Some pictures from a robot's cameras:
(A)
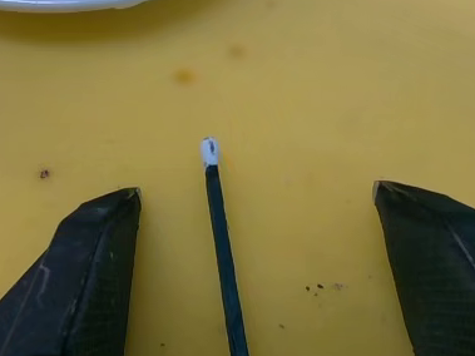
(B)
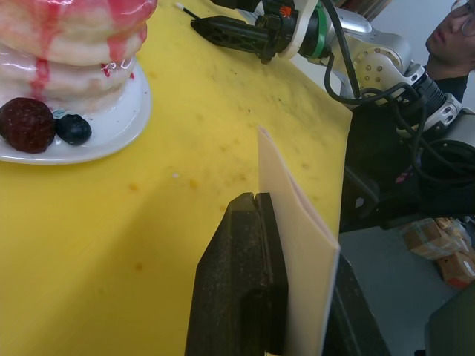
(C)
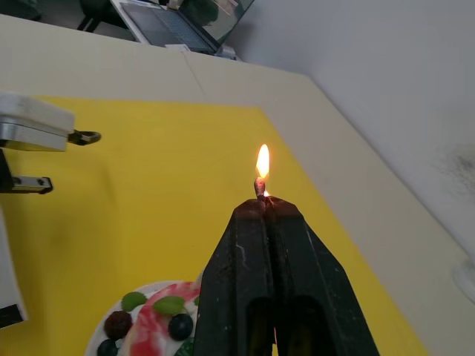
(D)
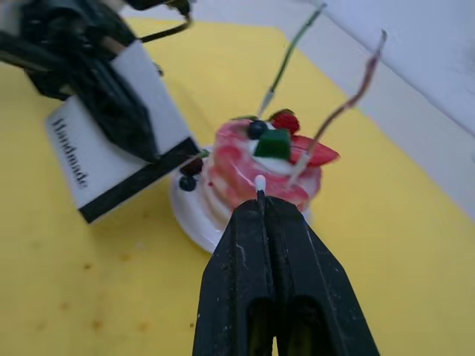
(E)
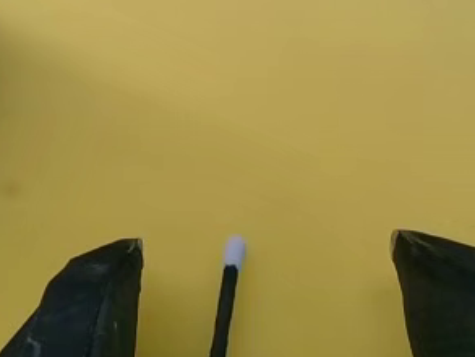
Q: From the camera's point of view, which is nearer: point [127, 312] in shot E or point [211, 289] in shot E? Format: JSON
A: {"value": "point [127, 312] in shot E"}
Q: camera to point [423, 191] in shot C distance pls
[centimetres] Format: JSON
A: {"value_cm": 62.2}
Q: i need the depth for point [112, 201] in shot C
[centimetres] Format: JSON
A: {"value_cm": 30.9}
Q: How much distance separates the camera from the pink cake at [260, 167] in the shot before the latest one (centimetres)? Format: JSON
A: {"value_cm": 18.4}
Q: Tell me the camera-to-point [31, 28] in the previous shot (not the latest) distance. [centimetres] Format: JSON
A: {"value_cm": 14.8}
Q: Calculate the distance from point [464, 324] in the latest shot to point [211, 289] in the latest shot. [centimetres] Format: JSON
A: {"value_cm": 5.0}
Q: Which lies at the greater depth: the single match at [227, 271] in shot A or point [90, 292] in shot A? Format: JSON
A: {"value": "single match at [227, 271] in shot A"}
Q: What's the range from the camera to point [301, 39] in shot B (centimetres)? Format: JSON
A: {"value_cm": 24.3}
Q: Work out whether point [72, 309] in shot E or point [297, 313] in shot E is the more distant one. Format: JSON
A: {"value": "point [297, 313] in shot E"}
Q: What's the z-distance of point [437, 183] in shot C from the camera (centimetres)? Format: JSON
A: {"value_cm": 59.8}
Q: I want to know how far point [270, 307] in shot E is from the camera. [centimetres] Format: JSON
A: {"value_cm": 11.4}
